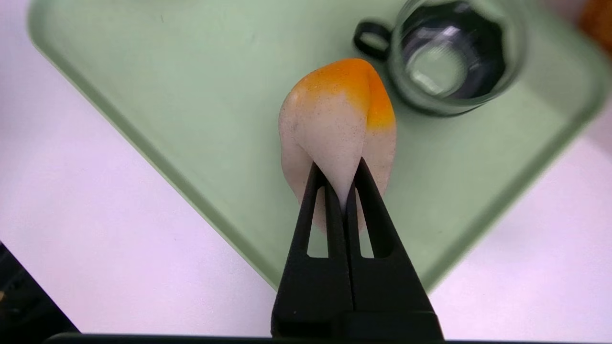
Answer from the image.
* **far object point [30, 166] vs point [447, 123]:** point [30, 166]
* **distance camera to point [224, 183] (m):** 0.238
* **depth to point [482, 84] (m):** 0.198
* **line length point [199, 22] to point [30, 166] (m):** 0.185
